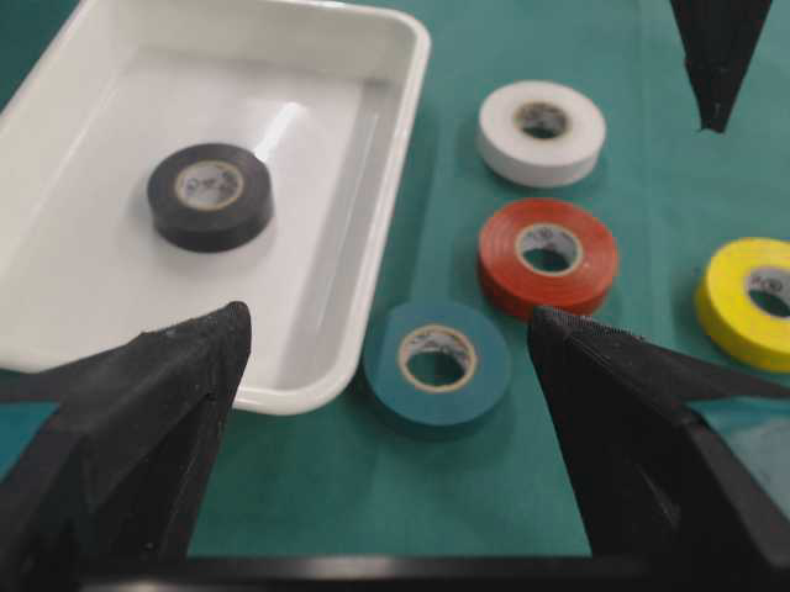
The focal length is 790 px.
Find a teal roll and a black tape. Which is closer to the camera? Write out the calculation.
Teal roll: pixel (424, 407), depth: about 35.3 cm
Black tape: pixel (210, 191), depth: about 44.4 cm
Comparison: 35.3 < 44.4
Closer: teal roll
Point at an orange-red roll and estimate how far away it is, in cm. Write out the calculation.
Pixel: (549, 225)
Edge pixels: (479, 259), (617, 259)
Apparent size = 617 - 479 = 138 px
Real size: about 7.3 cm
Depth = focal length * real size / apparent size = 790 * 7.3 / 138 = 41.8 cm
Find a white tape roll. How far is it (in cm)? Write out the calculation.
Pixel: (541, 132)
Edge pixels: (479, 134), (605, 134)
Apparent size = 605 - 479 = 126 px
Real size: about 7.4 cm
Depth = focal length * real size / apparent size = 790 * 7.4 / 126 = 46.4 cm
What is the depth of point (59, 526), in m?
0.088
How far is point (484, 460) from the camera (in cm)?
35.9
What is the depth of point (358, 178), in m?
0.464
